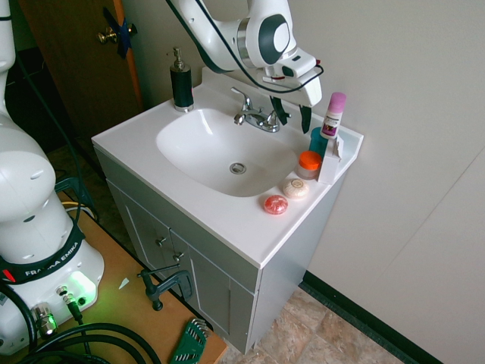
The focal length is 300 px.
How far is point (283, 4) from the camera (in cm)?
59.0
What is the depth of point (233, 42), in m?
0.565
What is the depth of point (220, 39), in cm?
57.8
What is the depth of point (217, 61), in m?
0.605
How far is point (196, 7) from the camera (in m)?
0.527
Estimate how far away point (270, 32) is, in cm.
53.9
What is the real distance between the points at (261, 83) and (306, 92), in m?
0.164
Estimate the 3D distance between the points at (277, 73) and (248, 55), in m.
0.122
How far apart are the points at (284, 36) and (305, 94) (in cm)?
14.1
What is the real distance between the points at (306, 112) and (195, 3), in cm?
35.0
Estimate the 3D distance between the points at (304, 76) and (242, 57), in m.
0.150
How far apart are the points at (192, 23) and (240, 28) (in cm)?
8.8
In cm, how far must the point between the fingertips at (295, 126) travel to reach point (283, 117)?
4.4
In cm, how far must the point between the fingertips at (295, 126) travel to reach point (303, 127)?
4.9
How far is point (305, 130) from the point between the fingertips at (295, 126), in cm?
5.1
